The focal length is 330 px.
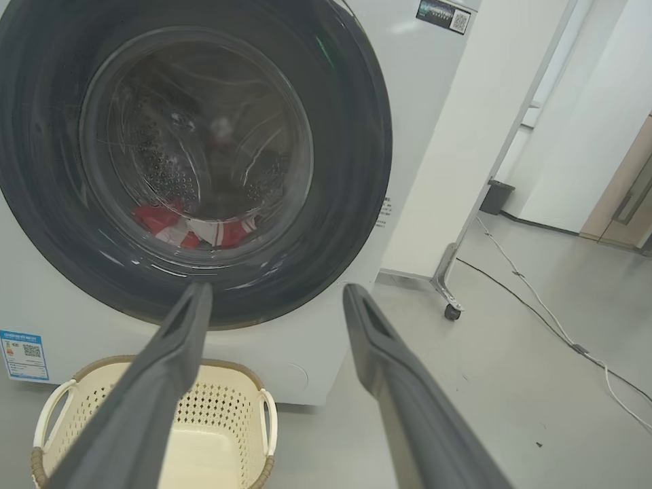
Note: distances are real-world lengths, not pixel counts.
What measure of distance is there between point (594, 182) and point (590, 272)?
1381mm

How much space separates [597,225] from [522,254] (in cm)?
195.1

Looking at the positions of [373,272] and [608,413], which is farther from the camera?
[608,413]

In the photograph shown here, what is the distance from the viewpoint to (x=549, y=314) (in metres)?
1.602

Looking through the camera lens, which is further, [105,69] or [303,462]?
[303,462]

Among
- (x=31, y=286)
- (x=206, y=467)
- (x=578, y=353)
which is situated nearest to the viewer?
(x=31, y=286)

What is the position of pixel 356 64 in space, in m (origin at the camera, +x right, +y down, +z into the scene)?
(0.033, -0.197, 0.377)

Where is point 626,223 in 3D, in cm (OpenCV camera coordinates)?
(318.5, -22.4, 381.9)

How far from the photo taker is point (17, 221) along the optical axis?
365 millimetres

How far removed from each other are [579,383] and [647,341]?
2.824 ft

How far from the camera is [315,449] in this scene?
24.06 inches

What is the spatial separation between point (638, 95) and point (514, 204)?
1326 mm

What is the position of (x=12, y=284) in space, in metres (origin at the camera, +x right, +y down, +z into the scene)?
(-0.458, 0.058, 0.421)

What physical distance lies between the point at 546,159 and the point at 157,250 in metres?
3.643

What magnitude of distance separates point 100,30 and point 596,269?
332.7 centimetres

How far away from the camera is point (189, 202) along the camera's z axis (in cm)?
50.8

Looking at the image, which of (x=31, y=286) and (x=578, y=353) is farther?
(x=578, y=353)

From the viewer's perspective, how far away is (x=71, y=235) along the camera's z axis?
0.387m

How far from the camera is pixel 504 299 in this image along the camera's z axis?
1.614m

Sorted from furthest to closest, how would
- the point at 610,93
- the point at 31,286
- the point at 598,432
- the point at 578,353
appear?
the point at 610,93
the point at 578,353
the point at 598,432
the point at 31,286

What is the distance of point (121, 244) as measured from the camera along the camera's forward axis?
427mm

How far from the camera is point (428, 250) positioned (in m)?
1.323

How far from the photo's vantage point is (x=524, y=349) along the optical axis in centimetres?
123.9
